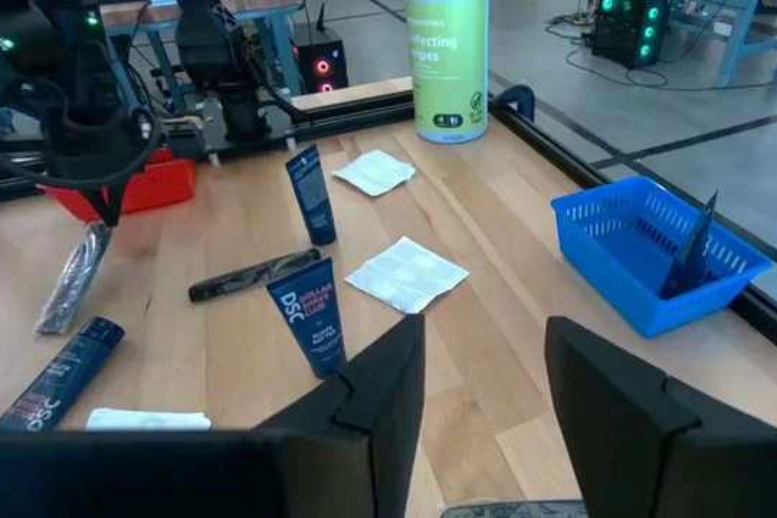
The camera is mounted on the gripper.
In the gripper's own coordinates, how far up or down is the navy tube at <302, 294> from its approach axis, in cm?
down by 7.9
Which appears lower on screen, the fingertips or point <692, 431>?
point <692, 431>
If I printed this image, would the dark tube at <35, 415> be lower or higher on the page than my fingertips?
lower
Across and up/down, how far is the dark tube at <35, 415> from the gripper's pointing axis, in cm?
left by 30.4, then down by 16.6
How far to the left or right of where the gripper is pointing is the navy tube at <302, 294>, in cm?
left by 10.8
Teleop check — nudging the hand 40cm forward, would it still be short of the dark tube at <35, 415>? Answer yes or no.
no
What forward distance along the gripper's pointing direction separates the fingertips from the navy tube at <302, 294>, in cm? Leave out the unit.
19.2
